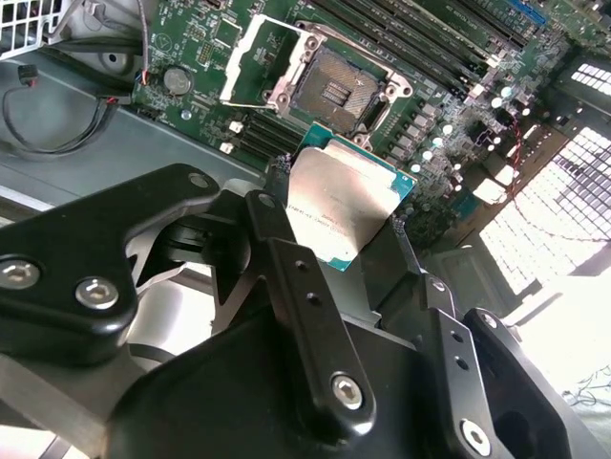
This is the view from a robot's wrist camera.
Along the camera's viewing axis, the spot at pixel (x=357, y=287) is 29.5 centimetres out.
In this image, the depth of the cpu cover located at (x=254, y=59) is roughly 28.5 centimetres.
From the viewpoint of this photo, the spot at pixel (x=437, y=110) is 30.3 centimetres away.
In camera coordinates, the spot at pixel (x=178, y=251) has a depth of 10.3 centimetres.
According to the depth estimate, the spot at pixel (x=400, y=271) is 13.1 centimetres from the camera.
